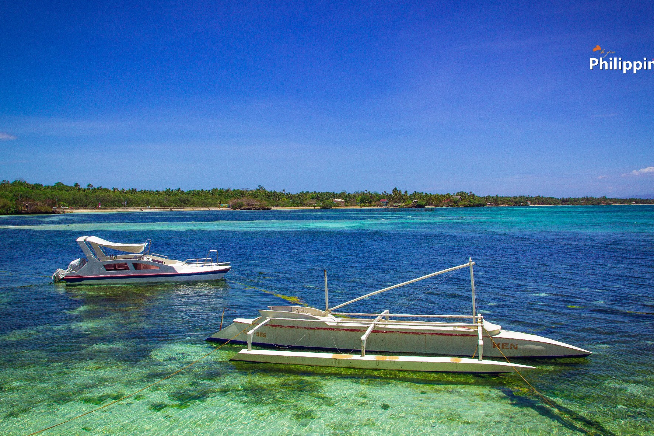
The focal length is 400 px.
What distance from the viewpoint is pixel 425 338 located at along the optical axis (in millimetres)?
13408

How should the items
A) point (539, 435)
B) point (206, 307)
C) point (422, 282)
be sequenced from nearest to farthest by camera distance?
point (539, 435) < point (206, 307) < point (422, 282)

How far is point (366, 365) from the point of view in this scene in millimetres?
12356

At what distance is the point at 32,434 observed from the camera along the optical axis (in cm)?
948

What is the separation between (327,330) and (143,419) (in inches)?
245

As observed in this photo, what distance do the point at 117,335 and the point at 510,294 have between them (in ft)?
66.8

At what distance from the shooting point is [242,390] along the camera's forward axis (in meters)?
11.6

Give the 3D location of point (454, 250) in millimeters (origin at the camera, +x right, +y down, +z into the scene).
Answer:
(14631, 3719, 45357)

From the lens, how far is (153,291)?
25103mm

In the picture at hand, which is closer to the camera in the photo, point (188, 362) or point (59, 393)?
point (59, 393)

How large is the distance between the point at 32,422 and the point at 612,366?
16.7 m

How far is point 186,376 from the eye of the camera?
12.5m

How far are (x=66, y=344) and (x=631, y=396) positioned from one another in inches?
750

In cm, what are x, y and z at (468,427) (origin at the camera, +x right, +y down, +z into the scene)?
(334, 495, 936)

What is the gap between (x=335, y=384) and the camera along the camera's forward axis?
11.7 meters

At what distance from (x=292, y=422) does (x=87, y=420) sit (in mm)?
5141

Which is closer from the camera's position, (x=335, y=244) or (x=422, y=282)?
(x=422, y=282)

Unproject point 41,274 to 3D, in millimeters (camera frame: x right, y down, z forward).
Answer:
(-22096, 4408, 30829)

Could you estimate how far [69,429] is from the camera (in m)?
9.62

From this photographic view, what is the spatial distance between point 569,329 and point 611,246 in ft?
116

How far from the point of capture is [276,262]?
36.7 m

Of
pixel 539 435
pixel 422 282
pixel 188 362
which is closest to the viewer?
pixel 539 435
